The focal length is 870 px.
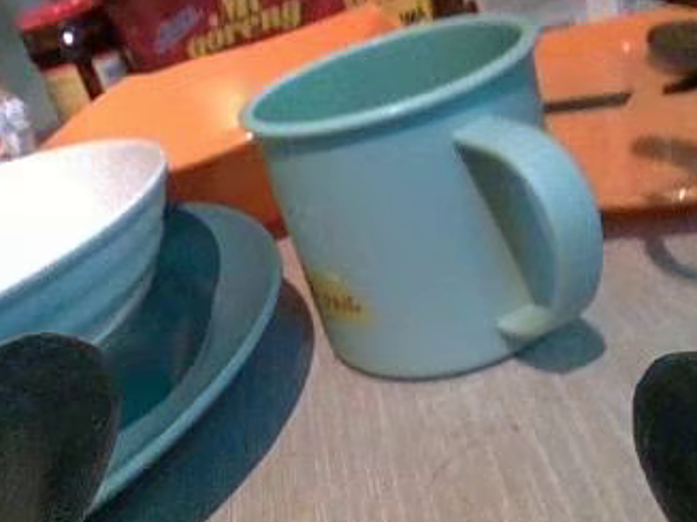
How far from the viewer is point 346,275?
0.231 meters

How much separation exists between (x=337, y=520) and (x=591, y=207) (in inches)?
3.63

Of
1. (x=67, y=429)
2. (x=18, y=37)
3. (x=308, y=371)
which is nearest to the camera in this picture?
(x=67, y=429)

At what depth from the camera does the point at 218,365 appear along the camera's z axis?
0.726 ft

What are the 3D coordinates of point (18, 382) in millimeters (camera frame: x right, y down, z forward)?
(-31, 12, 81)

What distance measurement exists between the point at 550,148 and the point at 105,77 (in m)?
0.411

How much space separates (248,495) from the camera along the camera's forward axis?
0.222m

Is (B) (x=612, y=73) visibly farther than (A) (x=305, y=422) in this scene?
Yes

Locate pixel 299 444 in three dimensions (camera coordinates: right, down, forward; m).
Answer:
(-0.013, 0.050, 0.234)

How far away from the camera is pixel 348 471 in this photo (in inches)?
8.61

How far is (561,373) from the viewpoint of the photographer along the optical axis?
0.228m

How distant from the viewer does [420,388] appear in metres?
0.239

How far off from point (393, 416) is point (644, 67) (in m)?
0.238

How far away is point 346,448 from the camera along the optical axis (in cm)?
22.6

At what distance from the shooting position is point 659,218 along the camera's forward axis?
10.95 inches

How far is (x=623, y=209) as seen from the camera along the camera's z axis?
0.270 meters

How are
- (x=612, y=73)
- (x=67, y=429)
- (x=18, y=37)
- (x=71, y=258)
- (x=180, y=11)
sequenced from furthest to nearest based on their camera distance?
(x=18, y=37) > (x=180, y=11) > (x=612, y=73) > (x=71, y=258) > (x=67, y=429)

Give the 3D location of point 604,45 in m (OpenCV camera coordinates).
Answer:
(0.123, -0.103, 0.431)

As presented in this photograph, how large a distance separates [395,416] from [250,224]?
9.0 cm

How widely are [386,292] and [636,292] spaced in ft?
0.241

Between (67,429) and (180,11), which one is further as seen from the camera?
(180,11)

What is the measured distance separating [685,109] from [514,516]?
8.52 inches

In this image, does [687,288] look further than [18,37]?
No
